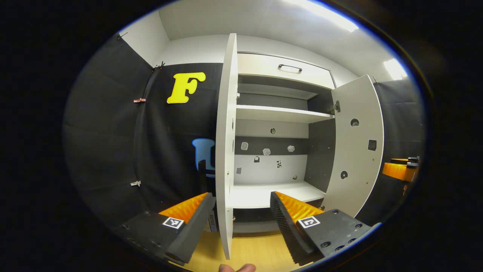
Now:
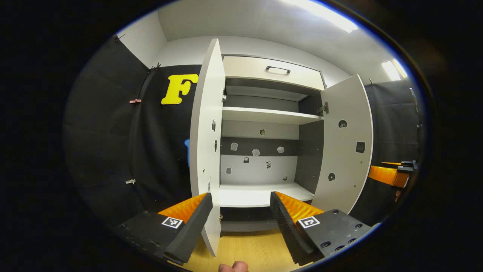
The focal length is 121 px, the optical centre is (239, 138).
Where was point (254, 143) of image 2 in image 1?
[265, 142]
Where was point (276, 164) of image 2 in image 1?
[286, 164]
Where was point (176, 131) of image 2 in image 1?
[183, 131]
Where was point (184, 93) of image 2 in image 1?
[191, 91]
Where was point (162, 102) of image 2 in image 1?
[168, 101]
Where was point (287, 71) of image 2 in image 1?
[299, 69]
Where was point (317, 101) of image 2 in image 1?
[328, 100]
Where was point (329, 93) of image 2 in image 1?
[341, 91]
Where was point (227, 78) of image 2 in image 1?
[239, 75]
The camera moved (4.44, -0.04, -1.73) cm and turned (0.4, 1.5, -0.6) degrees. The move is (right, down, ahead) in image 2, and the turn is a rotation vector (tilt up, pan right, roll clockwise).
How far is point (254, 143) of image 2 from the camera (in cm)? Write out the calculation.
Match in image 1: (265, 142)
Lens distortion: small
Corrected for the turn = (265, 142) rotated by (-0.4, -1.5, 0.6) degrees = (262, 143)
Shift in x = 262 - 254 = 8 px, too small to triangulate
Estimated depth: about 74.6 cm
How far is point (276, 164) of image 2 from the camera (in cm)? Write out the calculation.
Match in image 1: (286, 164)
Lens distortion: too large to triangulate
Estimated depth: about 75.9 cm
